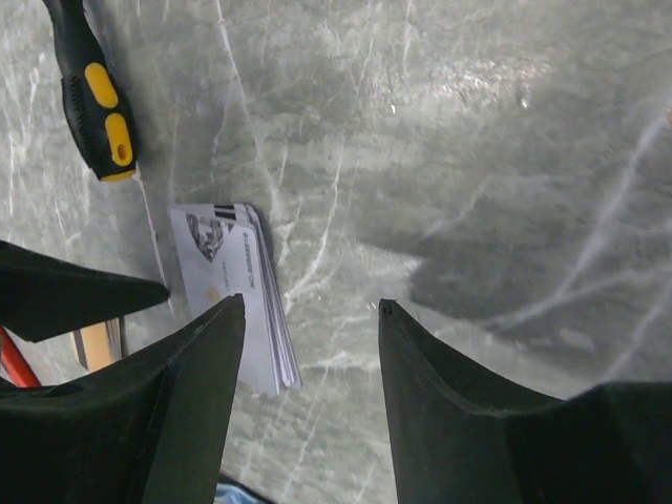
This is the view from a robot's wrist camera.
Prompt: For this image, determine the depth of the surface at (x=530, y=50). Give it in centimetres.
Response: Approximately 10.8 centimetres.

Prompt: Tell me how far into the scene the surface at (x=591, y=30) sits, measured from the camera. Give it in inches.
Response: 3.9 inches from the camera.

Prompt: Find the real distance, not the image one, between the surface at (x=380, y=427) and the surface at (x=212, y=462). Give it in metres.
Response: Around 0.097 metres.

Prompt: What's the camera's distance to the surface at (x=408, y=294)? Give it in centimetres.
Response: That's 15.6 centimetres.

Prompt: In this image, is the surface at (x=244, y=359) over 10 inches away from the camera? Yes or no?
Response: No.

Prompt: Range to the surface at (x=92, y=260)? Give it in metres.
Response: The depth is 0.292 metres.

